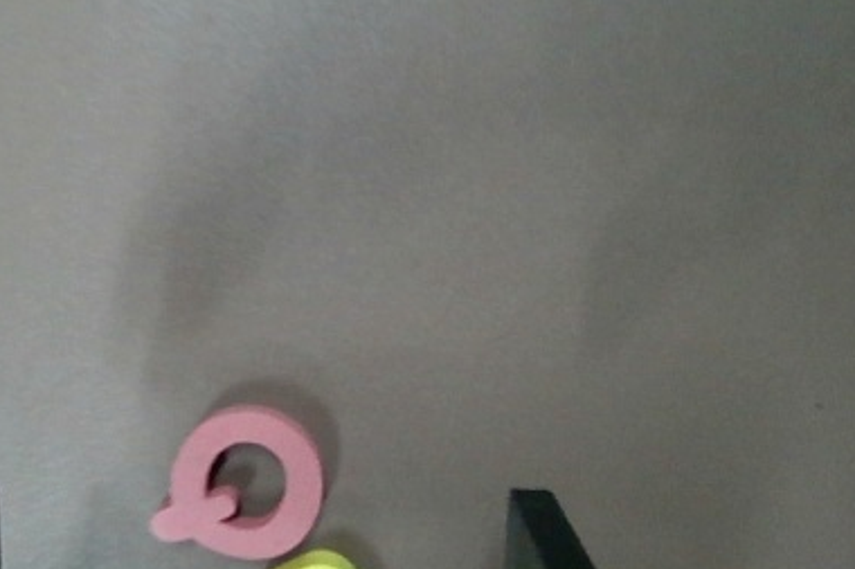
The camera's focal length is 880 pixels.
**Question:** How far from the camera would you say the pink letter seen at x=199, y=513 is? Roughly is fine.
**Answer:** Estimated at 186 millimeters.

**Question:** The pink letter seen at x=199, y=513 on the left side of the tool?
**Answer:** yes

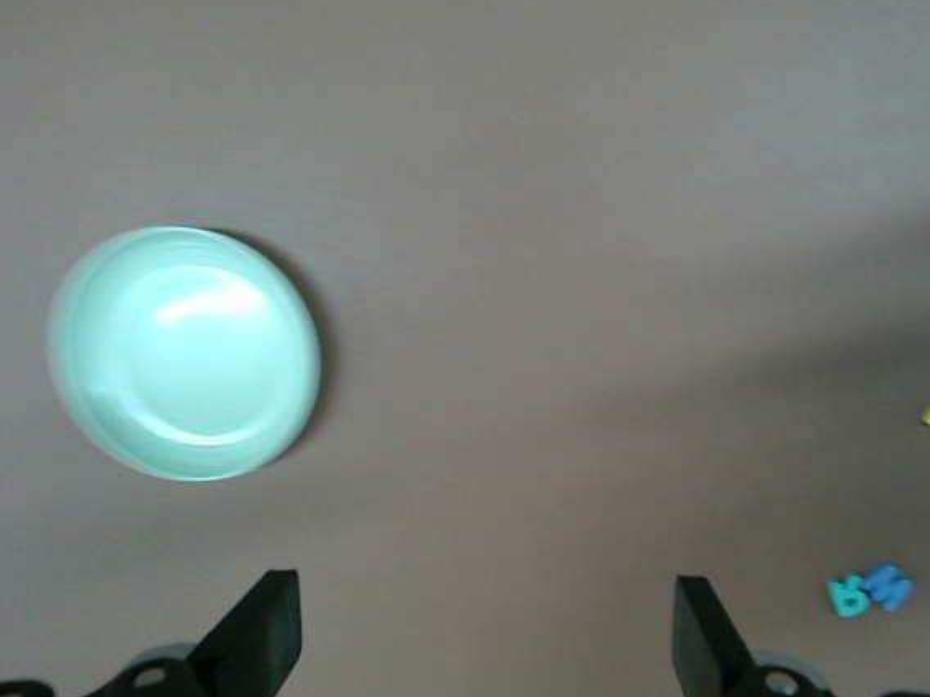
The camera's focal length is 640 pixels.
**Question:** How far from the camera would you say the mint green plate seen at x=184, y=352 is? Roughly is fine.
**Answer:** Estimated at 507 millimeters.

**Question:** The mint green plate seen at x=184, y=352 on the left side of the tool?
**Answer:** yes

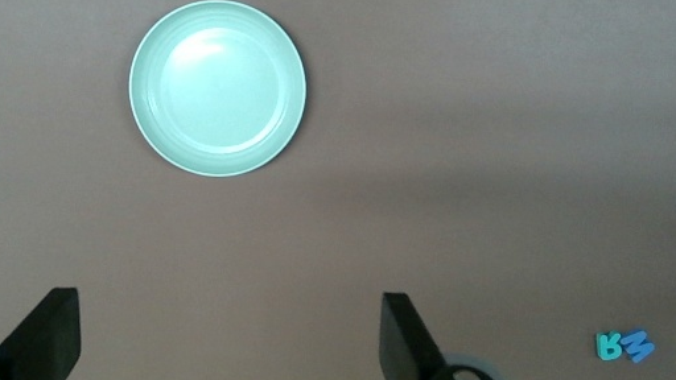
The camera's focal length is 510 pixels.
**Question:** How far from the camera would you say the mint green plate seen at x=217, y=86 is? Roughly is fine.
**Answer:** Estimated at 596 millimeters.

**Question:** The mint green plate seen at x=217, y=86 on the left side of the tool?
**Answer:** yes

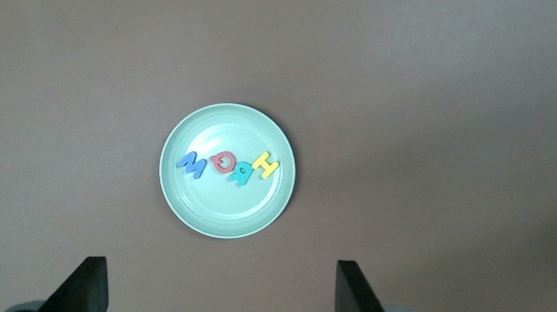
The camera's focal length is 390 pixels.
**Question:** How far from the camera would you say the mint green plate seen at x=218, y=204 is? Roughly is fine.
**Answer:** Estimated at 591 millimeters.

**Question:** The mint green plate seen at x=218, y=204 on the left side of the tool?
**Answer:** yes

